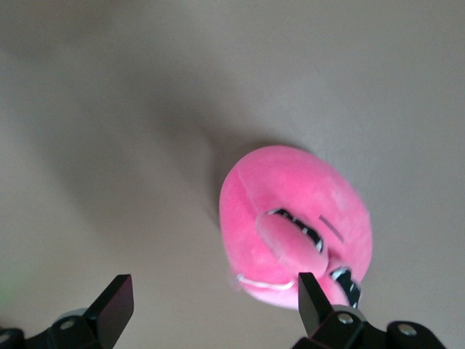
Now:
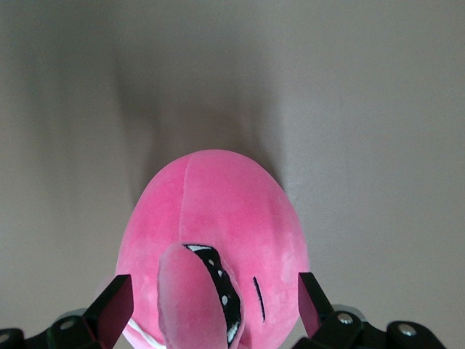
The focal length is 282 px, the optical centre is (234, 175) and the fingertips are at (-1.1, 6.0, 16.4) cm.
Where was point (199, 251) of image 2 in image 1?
[275, 212]
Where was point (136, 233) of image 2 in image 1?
[231, 230]
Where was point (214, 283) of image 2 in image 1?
[292, 223]
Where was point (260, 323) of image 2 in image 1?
[341, 245]
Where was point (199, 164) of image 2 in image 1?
[245, 167]
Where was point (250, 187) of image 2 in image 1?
[285, 163]
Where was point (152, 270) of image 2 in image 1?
[253, 244]
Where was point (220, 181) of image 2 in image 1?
[265, 169]
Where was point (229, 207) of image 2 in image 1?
[279, 181]
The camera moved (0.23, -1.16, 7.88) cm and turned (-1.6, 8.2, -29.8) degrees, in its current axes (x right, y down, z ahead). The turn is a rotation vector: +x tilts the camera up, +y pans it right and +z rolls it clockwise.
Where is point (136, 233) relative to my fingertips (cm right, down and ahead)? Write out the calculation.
Same point in image 1: (231, 230)
Lens distortion: small
With the camera's turn undone = (231, 230) rotated by (1.6, -8.2, 29.8) degrees = (167, 204)
Parallax in x = 167 − 136 = 31 px
Pixels from centre = 167 − 234 = -67 px
Depth = (focal length × move right − pixels from centre × move ahead) / parallax = (282 × 0.23 − (-67) × 7.88) / 31 = (64.86 − (-527.96)) / 31 = 592.82 / 31 = 19.1 cm
Right of the camera = (x − centre x) × depth / focal length = (136 − 234) × 19.1 / 282 = -6.6 cm
Down from the camera = (y − centre y) × depth / focal length = (233 − 175) × 19.1 / 282 = 3.9 cm
From the fingertips = (right, down, depth) − fingertips = (-6.6, 3.9, 19.1) − (-1.1, 6.0, 16.4) = (-5.5, -2.1, 2.7) cm
Between the fingers? no
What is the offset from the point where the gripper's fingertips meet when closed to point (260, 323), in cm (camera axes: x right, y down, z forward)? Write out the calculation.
Same point in image 1: (341, 245)
Lens distortion: small
With the camera's turn undone = (341, 245) rotated by (1.6, -8.2, 29.8) degrees = (254, 267)
Parallax in y = 267 − 323 = -56 px
Pixels from centre = 267 − 175 = 92 px
Depth = (focal length × move down − pixels from centre × move ahead) / parallax = (282 × (-1.16) − 92 × 7.88) / (-56) = (-327.12 − 724.96) / (-56) = -1052.08 / (-56) = 18.8 cm
Right of the camera = (x − centre x) × depth / focal length = (260 − 234) × 18.8 / 282 = 1.7 cm
Down from the camera = (y − centre y) × depth / focal length = (323 − 175) × 18.8 / 282 = 9.9 cm
From the fingertips = (right, down, depth) − fingertips = (1.7, 9.9, 18.8) − (-1.1, 6.0, 16.4) = (2.8, 3.9, 2.4) cm
Between the fingers? no
